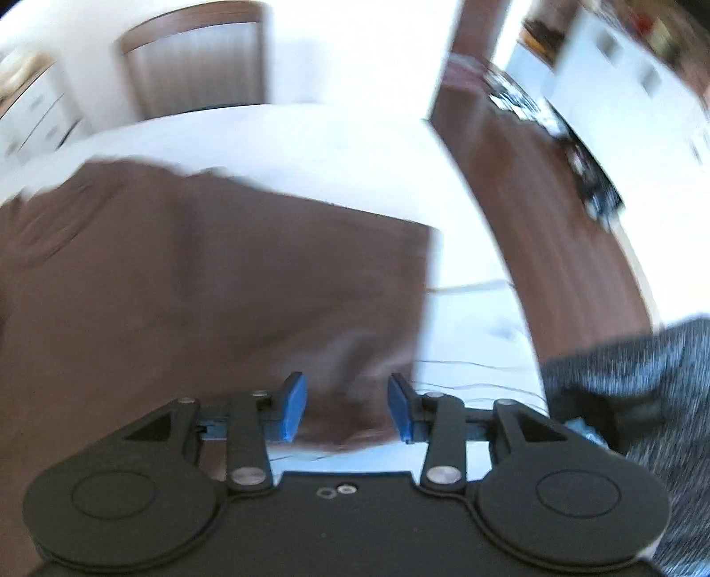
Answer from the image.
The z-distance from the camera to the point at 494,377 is 0.236 m.
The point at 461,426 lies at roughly 0.078 m from the camera.
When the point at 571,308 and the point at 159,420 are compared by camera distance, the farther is the point at 571,308.
